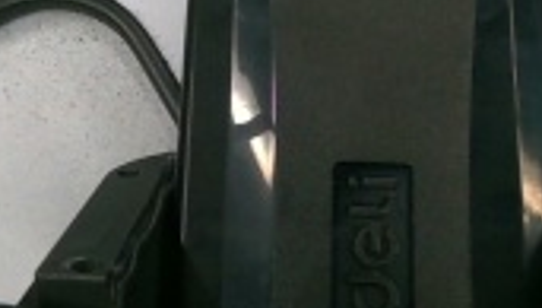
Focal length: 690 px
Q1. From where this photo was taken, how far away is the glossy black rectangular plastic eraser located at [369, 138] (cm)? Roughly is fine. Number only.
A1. 8

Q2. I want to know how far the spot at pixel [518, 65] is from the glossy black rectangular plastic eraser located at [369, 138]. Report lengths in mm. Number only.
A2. 20

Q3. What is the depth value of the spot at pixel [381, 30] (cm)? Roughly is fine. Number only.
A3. 8

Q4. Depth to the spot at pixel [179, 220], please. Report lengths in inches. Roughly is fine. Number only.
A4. 3

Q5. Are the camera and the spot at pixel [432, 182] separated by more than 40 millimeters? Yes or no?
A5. yes

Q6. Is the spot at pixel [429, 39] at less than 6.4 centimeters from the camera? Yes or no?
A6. no

